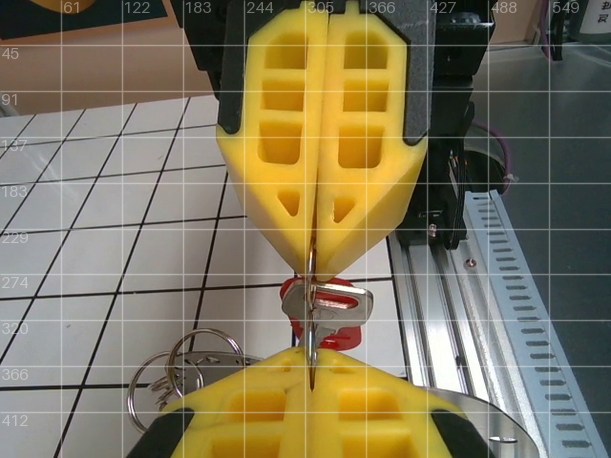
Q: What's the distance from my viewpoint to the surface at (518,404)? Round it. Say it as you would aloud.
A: twenty-nine centimetres
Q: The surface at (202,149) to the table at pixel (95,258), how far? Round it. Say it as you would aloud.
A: twenty-one centimetres
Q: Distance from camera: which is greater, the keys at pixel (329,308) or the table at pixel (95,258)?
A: the table
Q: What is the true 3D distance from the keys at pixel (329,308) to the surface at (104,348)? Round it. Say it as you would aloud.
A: thirty-five centimetres
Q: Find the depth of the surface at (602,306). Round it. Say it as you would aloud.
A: thirty-four centimetres
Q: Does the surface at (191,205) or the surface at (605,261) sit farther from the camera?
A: the surface at (191,205)
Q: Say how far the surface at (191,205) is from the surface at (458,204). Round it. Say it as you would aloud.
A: thirty-two centimetres
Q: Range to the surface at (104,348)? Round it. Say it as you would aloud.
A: thirty-seven centimetres
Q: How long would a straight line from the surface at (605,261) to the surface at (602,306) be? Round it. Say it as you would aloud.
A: five centimetres
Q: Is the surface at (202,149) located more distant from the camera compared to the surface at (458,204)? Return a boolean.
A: true
